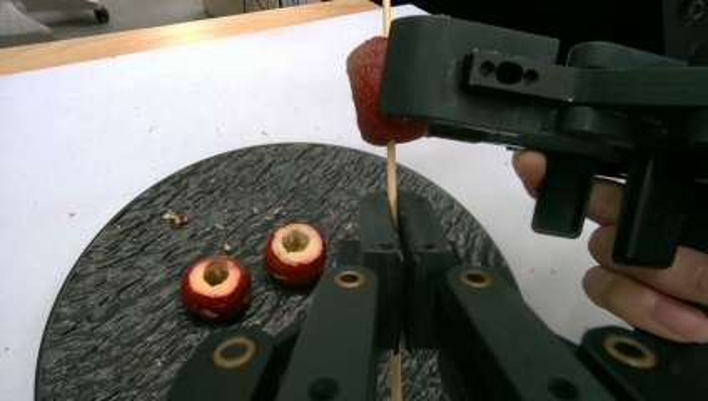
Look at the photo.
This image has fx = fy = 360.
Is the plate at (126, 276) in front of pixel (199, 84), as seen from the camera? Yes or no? Yes
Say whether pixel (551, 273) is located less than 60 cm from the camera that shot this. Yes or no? Yes
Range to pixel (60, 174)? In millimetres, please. About 222 mm
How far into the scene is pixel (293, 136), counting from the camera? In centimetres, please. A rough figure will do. About 28 cm
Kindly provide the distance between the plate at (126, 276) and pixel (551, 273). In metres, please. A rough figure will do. About 0.23 m
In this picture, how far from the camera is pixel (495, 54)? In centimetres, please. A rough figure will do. About 9 cm
